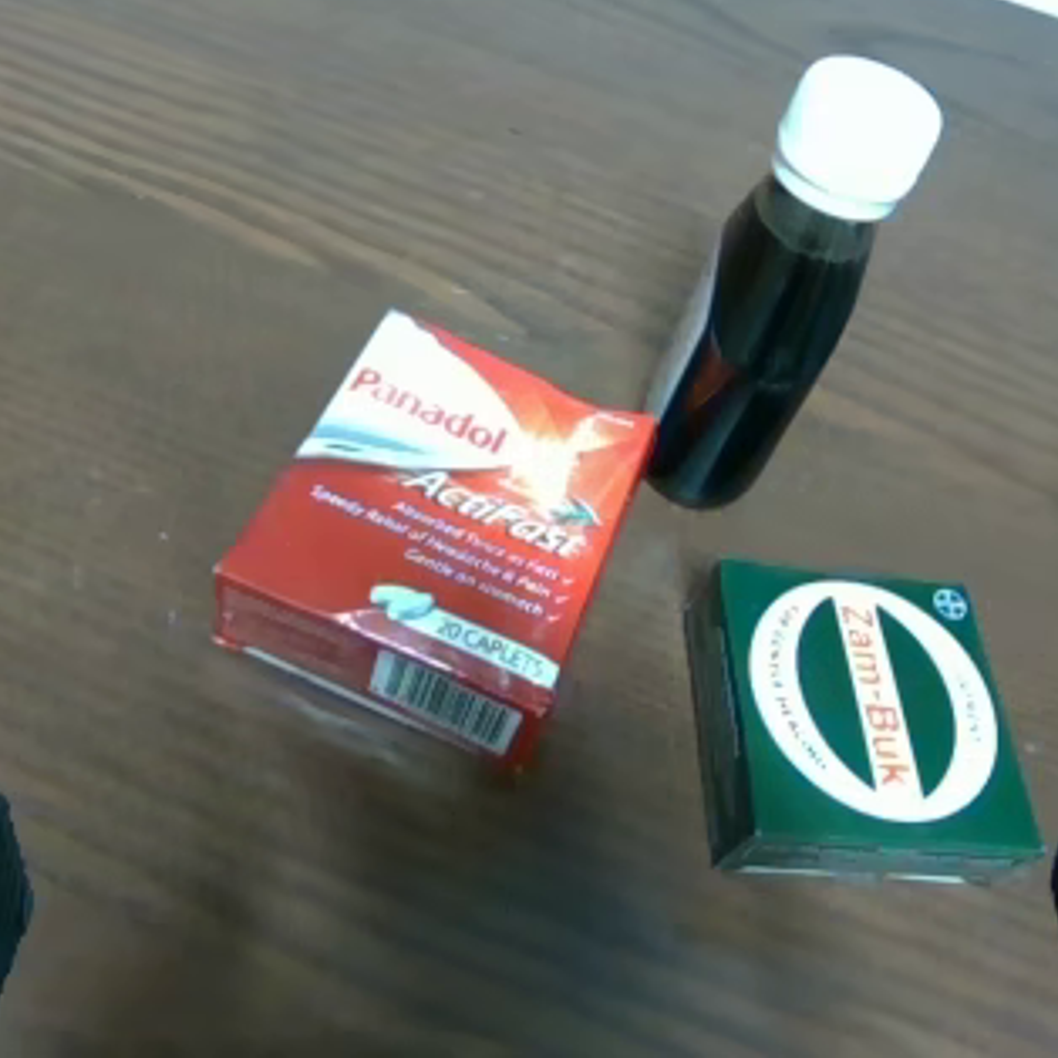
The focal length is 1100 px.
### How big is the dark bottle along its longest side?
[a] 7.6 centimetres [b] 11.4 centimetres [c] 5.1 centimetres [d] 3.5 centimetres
[b]

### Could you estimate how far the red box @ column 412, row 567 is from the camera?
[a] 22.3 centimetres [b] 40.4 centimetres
[a]

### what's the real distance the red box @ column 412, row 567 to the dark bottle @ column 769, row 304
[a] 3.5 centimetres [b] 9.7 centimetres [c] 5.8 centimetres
[b]

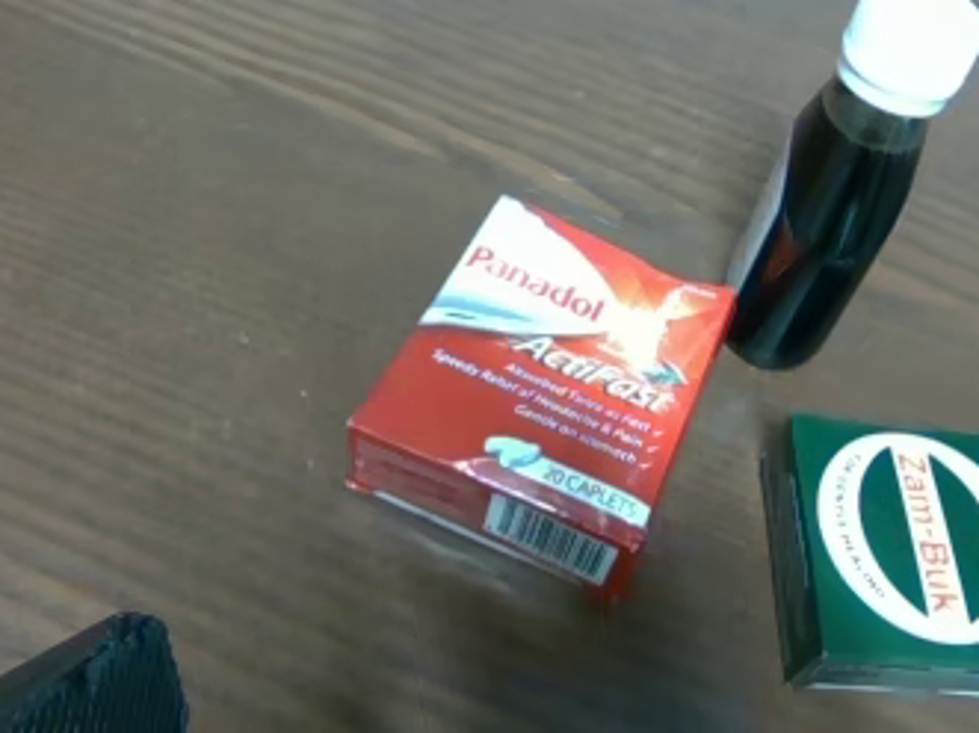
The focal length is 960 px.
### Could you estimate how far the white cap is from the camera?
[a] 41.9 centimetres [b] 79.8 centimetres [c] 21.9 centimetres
[c]

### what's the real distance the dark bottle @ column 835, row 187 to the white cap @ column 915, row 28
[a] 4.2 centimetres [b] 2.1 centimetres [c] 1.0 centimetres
[a]

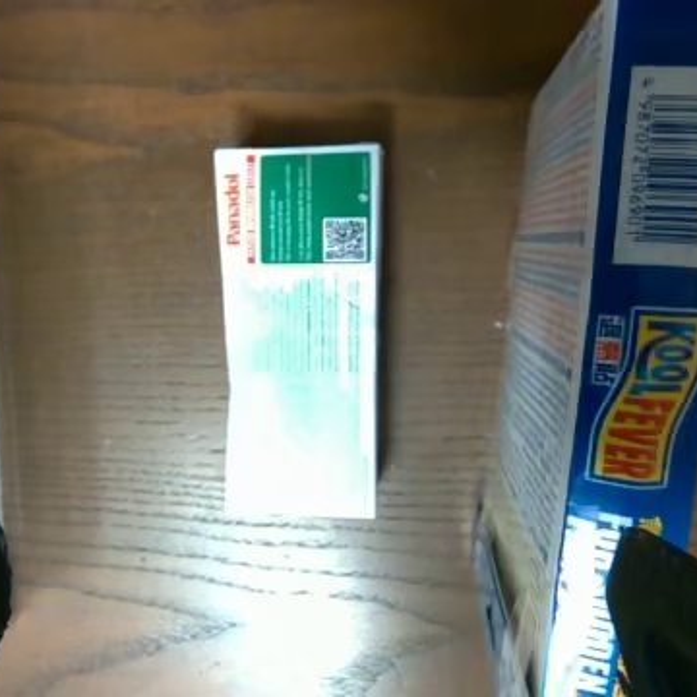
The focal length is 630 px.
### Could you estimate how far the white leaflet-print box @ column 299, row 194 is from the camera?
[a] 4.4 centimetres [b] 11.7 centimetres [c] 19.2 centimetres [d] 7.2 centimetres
[c]

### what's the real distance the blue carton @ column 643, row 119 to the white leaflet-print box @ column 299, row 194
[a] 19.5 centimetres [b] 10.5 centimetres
[b]

